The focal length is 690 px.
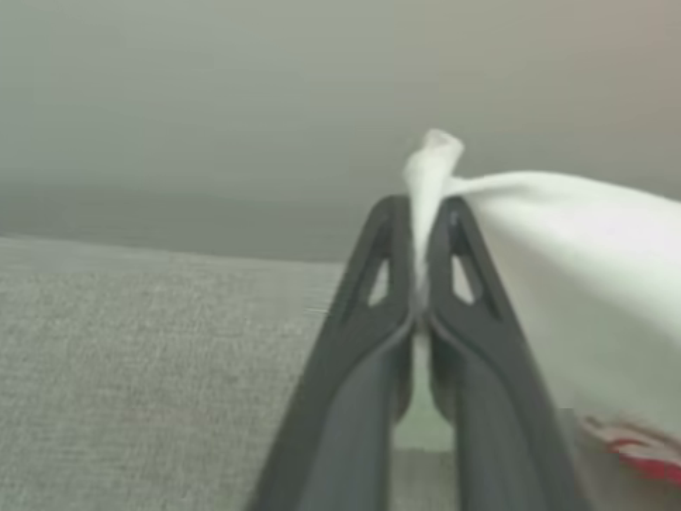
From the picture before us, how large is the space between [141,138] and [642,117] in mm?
316

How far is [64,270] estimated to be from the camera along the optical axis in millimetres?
234

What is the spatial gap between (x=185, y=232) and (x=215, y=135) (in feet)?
0.326

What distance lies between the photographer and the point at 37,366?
204 mm

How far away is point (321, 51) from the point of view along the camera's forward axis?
0.385m

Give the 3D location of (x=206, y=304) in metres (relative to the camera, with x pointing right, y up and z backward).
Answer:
(-0.043, -0.015, -0.230)

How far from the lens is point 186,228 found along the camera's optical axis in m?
0.511

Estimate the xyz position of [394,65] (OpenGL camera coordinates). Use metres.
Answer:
(0.031, 0.110, -0.385)

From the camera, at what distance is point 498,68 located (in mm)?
379

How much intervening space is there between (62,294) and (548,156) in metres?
0.306

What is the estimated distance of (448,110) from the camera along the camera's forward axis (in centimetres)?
40.6

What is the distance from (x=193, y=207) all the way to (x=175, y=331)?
287 mm

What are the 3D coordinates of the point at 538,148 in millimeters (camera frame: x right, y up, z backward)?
(125, 68, -421)

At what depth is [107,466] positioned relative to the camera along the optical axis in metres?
0.184

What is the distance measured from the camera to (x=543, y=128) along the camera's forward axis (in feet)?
1.339

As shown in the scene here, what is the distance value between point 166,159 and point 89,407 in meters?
0.293

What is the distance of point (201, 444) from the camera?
0.625ft

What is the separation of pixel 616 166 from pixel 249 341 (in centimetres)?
30.1
